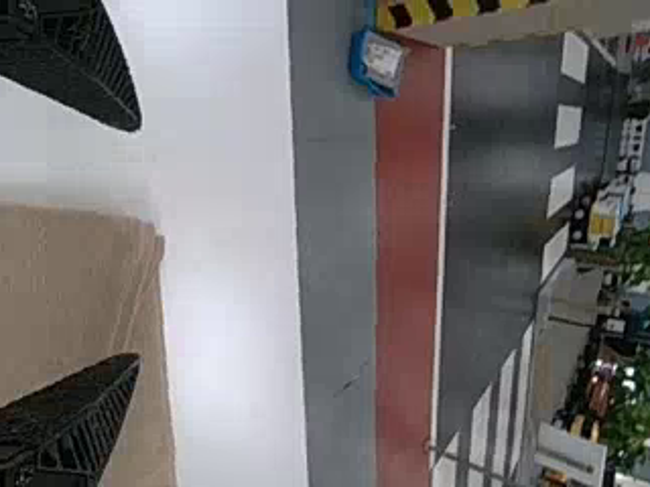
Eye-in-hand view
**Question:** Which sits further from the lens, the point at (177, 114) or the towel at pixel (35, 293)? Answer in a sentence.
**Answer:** Looking at the towel at pixel (35, 293) and the point at (177, 114), the one further back is the point at (177, 114).

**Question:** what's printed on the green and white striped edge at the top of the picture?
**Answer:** it's yellow and black striped, with no clear print

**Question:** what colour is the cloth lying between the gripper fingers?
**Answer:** brown or tan

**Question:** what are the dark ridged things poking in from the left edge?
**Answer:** the gripper's fingers

